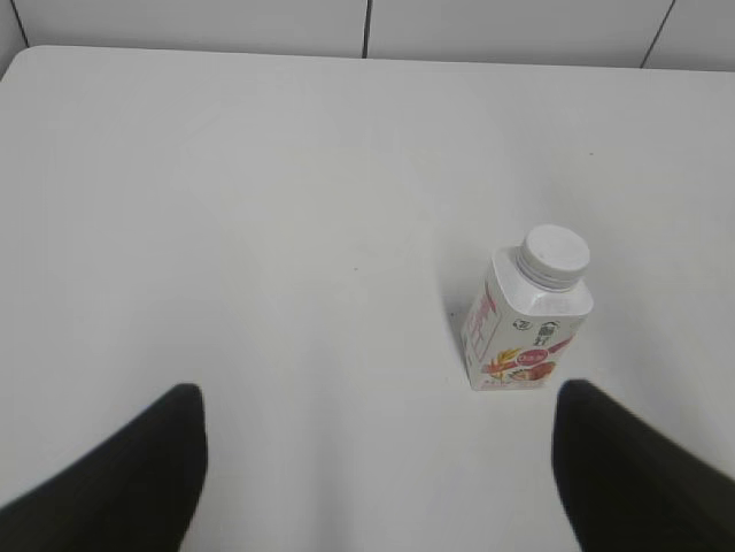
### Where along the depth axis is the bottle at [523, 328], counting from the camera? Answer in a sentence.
I'd say 352mm.

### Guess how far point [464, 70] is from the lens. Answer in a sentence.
It's about 714mm away.

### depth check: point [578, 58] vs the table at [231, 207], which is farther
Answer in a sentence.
Point [578, 58] is further.

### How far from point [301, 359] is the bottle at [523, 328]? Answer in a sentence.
The distance is about 159mm.

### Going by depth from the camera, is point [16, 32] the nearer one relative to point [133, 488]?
no

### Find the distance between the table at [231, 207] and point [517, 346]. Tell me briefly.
Around 283mm, point to point.

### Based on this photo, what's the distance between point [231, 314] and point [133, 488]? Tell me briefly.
About 355mm.

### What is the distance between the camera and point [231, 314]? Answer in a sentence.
It's roughly 431mm from the lens.

